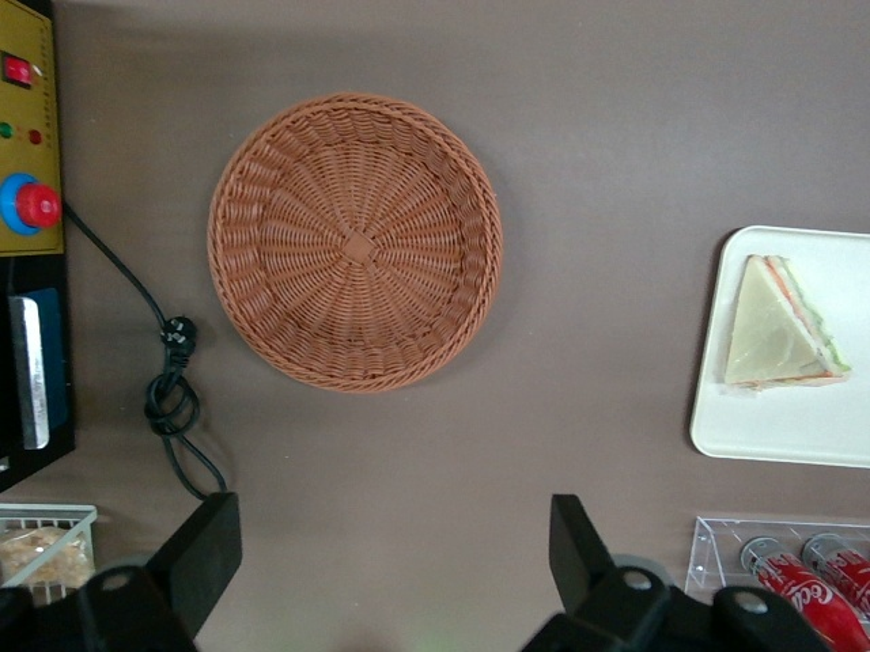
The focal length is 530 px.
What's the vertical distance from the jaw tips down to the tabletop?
About 0.432 meters
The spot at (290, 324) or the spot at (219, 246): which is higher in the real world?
The spot at (219, 246)
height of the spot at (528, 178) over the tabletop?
About 0.000 meters
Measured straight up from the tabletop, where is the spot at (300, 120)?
About 0.050 meters
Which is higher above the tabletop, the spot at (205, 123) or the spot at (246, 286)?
The spot at (246, 286)
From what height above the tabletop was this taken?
About 0.582 meters
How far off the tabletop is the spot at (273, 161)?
About 0.031 meters
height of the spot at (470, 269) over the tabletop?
About 0.034 meters
